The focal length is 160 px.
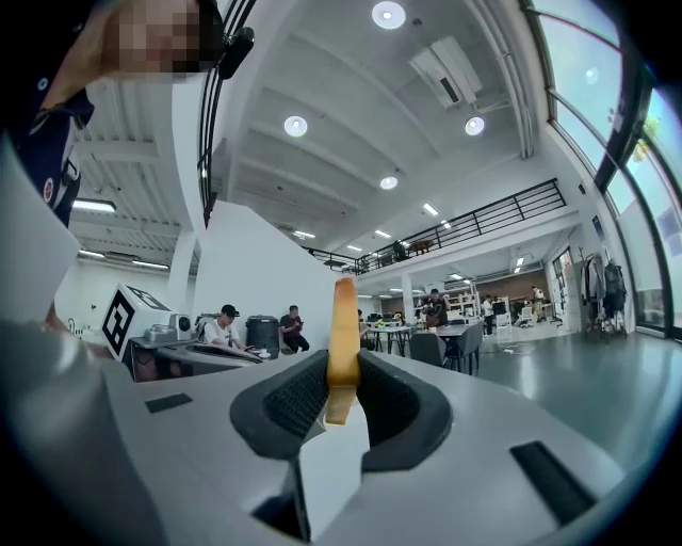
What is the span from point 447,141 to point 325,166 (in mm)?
3946

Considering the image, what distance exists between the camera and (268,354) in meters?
1.442

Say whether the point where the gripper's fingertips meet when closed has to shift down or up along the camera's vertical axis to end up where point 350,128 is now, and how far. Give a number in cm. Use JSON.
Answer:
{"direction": "up", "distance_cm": 401.0}

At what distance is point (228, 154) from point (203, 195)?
151.9 cm

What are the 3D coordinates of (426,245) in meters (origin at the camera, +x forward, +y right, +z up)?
(5.093, 2.854, 0.869)

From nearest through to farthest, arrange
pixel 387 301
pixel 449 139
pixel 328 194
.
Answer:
pixel 449 139 → pixel 328 194 → pixel 387 301

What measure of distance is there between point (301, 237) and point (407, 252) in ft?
18.494

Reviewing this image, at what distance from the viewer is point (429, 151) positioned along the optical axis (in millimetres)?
4187

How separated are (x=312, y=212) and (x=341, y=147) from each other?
327.5cm

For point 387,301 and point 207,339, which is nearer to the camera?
point 207,339

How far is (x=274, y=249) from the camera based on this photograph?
3.521 meters

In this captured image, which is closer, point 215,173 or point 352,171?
point 215,173

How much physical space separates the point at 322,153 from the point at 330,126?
0.871 m

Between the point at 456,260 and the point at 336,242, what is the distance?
19.572ft

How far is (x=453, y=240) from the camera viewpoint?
4400mm

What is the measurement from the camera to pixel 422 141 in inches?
152.05

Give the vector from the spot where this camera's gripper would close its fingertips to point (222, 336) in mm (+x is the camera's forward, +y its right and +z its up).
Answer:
(1475, -1446, -731)

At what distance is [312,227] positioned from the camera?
804.4cm

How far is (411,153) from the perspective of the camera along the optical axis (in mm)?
4311

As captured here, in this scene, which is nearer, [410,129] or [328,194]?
[410,129]

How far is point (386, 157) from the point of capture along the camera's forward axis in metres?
4.527

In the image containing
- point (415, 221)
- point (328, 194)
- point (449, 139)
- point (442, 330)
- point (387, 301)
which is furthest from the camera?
point (387, 301)

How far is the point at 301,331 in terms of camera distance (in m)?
3.235

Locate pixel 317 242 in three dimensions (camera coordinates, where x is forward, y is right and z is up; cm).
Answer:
(930.0, -154.7, 168.9)

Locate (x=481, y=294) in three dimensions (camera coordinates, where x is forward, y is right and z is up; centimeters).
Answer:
(627.9, 662.2, -113.7)

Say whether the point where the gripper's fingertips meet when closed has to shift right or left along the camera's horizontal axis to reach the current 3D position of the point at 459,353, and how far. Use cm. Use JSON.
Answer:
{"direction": "right", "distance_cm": 147.7}

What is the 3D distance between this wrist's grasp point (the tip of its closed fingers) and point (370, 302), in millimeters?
8618
